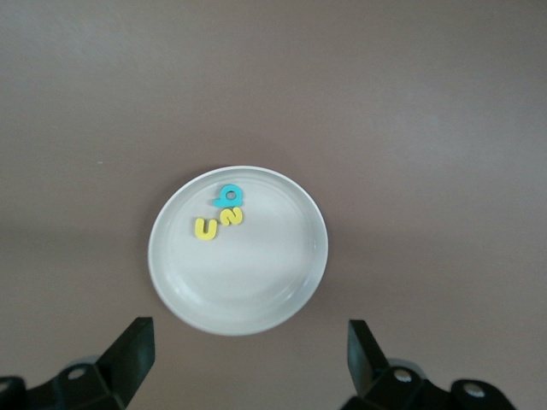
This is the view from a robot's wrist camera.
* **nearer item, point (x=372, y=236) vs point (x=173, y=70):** point (x=173, y=70)
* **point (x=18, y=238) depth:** 34.7 cm
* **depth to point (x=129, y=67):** 33.1 cm
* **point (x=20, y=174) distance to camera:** 33.4 cm
